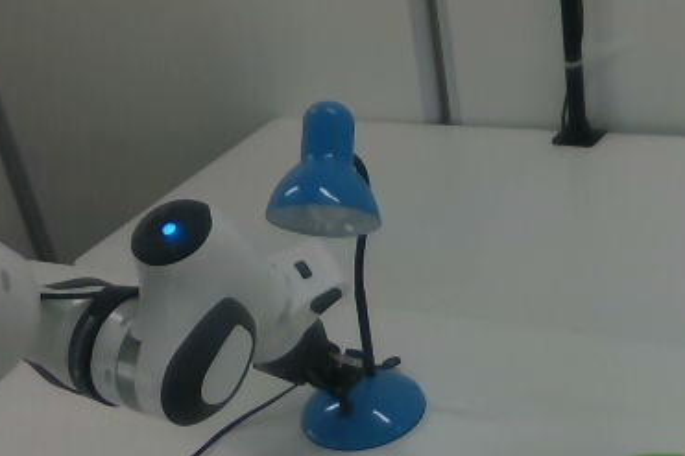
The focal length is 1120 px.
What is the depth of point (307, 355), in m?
1.066
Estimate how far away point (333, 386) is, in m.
1.163
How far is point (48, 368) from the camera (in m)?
0.938
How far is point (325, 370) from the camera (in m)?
1.120
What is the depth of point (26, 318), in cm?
72.5
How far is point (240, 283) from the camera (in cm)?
93.4
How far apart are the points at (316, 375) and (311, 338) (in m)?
0.064
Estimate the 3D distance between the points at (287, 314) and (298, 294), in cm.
2.2
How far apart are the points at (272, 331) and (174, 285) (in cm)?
12.8
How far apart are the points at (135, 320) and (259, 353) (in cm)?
14.0
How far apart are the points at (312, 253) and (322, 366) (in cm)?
12.9
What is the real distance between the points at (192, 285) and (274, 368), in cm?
18.6
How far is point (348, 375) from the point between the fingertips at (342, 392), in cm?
9.6
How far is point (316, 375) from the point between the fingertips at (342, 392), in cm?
10.2
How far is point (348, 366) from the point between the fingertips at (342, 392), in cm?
10.3
